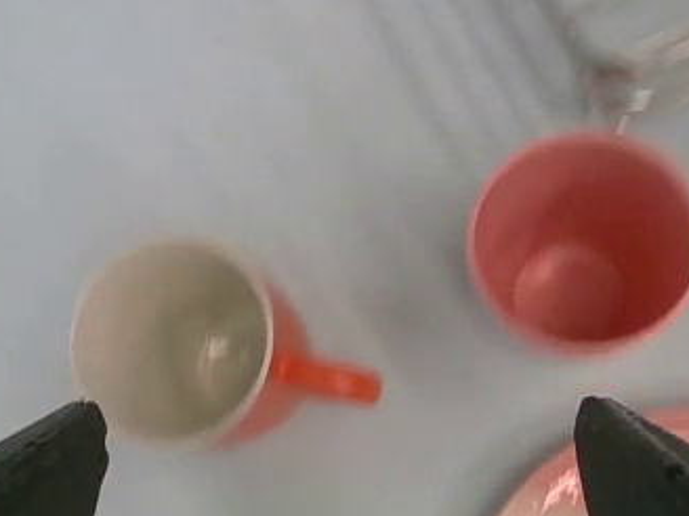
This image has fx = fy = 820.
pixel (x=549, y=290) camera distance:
37.5 cm
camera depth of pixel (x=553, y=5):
41.1 cm
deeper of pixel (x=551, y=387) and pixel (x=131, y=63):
pixel (x=131, y=63)
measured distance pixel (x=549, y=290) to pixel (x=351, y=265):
9.5 cm
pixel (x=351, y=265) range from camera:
40.2 cm
